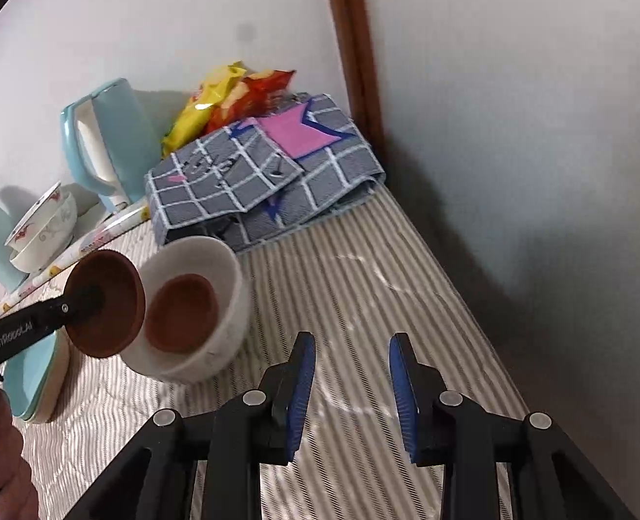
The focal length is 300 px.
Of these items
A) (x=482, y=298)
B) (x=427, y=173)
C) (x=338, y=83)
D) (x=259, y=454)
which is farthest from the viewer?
(x=338, y=83)

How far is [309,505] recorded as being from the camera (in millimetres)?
147

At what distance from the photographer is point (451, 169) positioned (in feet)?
1.228

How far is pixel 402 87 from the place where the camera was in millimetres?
403

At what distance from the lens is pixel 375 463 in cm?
15.8

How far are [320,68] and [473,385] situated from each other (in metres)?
0.569

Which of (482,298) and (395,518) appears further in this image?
(482,298)

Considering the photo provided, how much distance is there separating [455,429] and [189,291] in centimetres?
22.8

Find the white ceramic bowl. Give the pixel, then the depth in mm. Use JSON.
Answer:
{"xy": [229, 274], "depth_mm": 222}

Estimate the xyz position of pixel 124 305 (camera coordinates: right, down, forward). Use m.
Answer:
(-0.133, 0.030, 0.171)

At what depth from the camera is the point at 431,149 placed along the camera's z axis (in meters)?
0.407

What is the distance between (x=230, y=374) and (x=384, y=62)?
1.632ft

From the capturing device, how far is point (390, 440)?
0.165 metres

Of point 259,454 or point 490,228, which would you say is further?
point 490,228

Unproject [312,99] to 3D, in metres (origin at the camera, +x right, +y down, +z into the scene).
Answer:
(-0.015, -0.215, 0.363)

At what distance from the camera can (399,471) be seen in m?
0.151

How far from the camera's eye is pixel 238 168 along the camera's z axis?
1.087 ft

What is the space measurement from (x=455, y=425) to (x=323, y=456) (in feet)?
0.465
